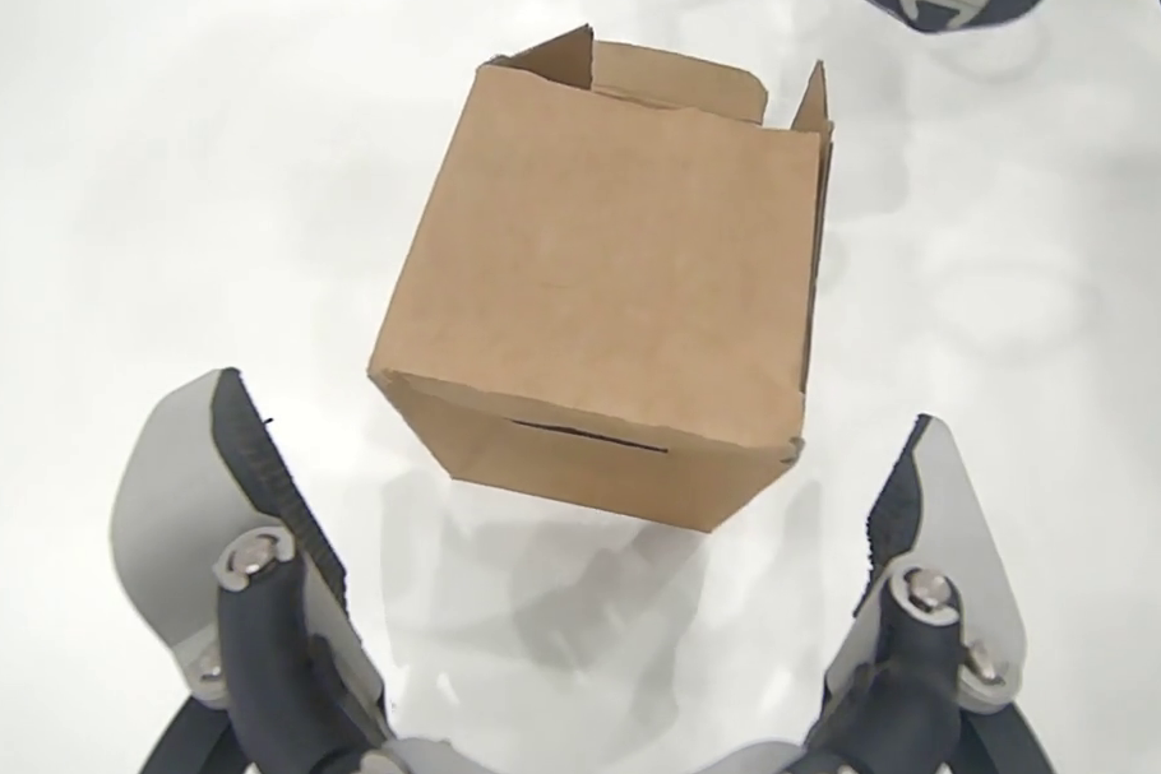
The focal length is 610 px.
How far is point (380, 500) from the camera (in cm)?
18.1
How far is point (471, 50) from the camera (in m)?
0.249
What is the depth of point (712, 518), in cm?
16.4
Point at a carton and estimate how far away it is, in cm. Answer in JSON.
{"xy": [613, 286], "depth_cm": 11.6}
